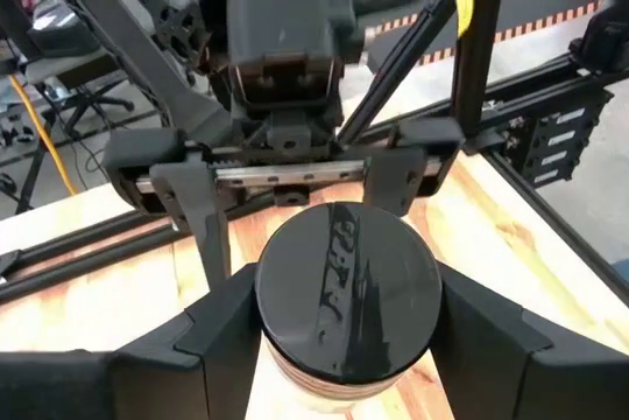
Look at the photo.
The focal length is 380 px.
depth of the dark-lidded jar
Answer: 89 mm
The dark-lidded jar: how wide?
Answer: 42 mm
